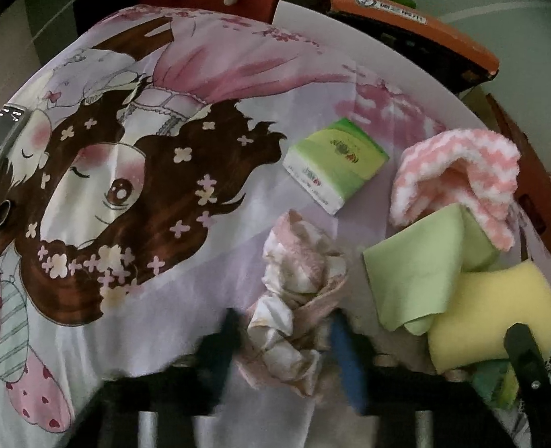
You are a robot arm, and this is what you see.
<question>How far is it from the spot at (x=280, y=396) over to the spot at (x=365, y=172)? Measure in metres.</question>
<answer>0.142 meters.</answer>
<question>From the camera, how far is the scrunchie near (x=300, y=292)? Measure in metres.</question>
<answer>0.111 meters.</answer>
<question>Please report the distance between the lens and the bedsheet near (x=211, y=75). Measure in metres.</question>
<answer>0.185 meters.</answer>
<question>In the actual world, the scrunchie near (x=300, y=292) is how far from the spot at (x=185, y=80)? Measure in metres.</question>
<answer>0.189 meters.</answer>
